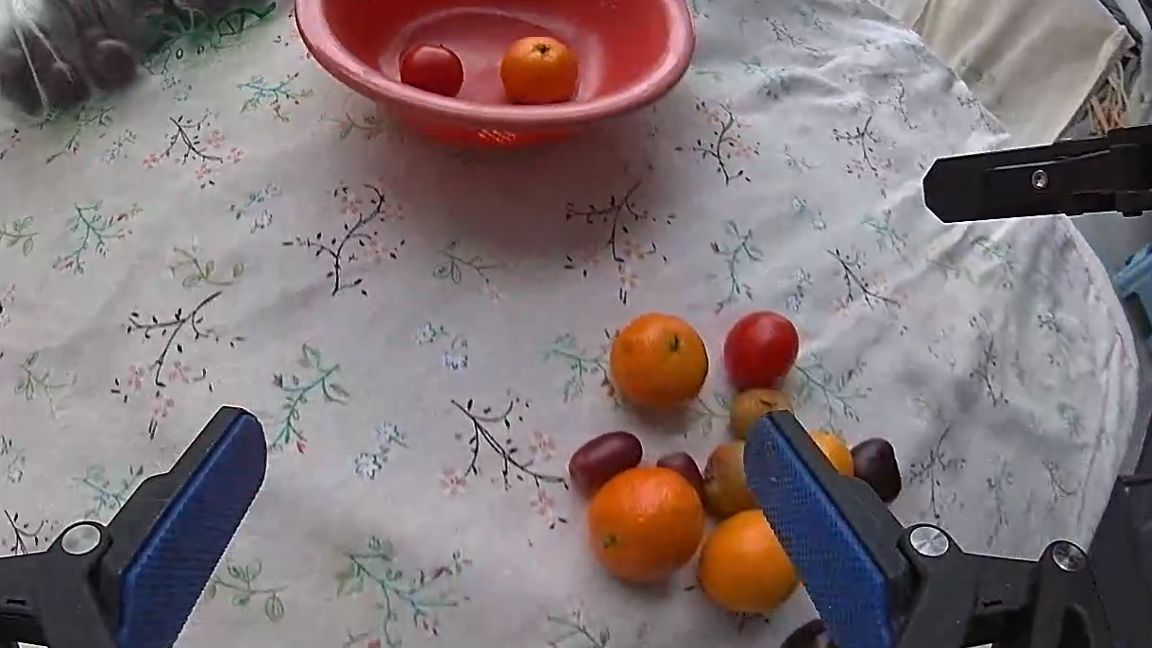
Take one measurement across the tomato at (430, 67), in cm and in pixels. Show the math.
Actual size ~ 3.4 cm
Edge pixels: (399, 57), (463, 79)
Size in pixels = sqrt((463 - 399)**2 + (79 - 57)**2) = 68 px
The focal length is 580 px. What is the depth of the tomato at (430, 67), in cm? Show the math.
Depth = focal length * actual size / size in pixels = 580 * 3.4 / 68 = 29.0 cm
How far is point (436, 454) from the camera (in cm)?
20.3
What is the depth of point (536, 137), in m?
0.257
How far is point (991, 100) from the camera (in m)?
0.693
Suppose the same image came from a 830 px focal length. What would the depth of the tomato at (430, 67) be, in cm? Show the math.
Depth = focal length * actual size / size in pixels = 830 * 3.4 / 68 = 41.5 cm
